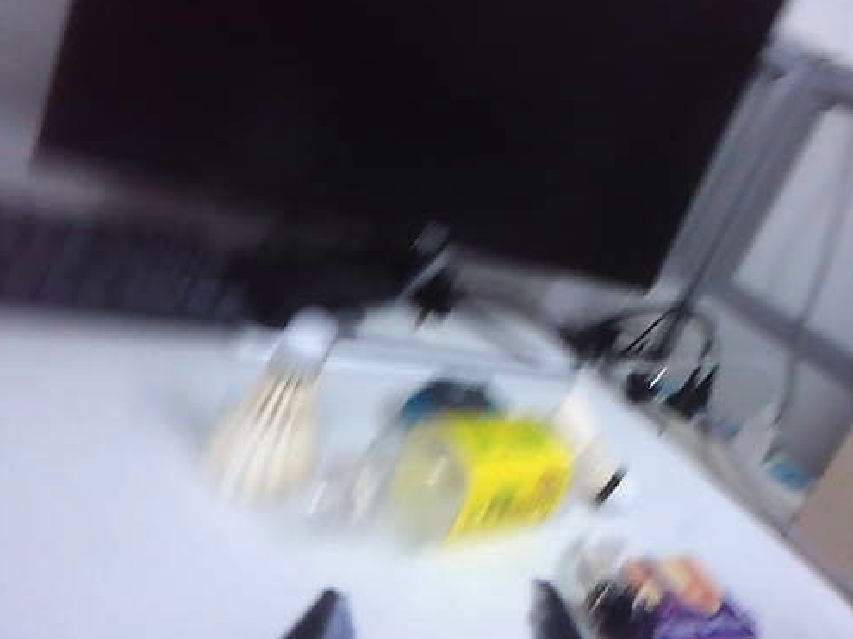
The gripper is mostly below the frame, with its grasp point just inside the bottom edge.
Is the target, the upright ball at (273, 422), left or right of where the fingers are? Left
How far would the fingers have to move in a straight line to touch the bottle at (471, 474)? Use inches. 12.6 inches
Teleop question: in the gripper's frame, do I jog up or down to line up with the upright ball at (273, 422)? Down
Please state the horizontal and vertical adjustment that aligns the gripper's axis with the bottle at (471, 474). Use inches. Left by 0.7 inches, down by 7.9 inches
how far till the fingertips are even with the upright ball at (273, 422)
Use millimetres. 257 millimetres
